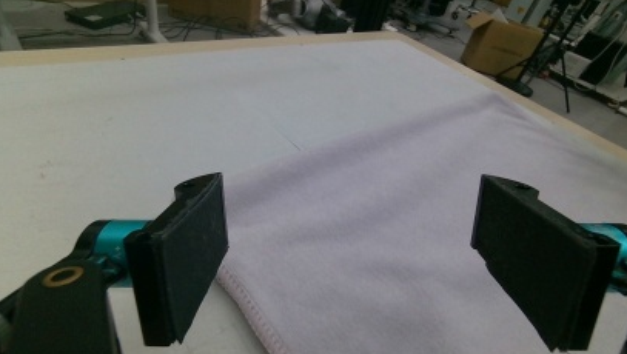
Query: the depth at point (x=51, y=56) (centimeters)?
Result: about 28.6 centimeters
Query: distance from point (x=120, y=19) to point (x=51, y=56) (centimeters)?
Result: about 188.0 centimeters
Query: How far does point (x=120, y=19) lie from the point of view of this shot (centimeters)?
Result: about 180.5 centimeters
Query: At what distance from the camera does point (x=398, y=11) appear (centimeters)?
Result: about 304.5 centimeters
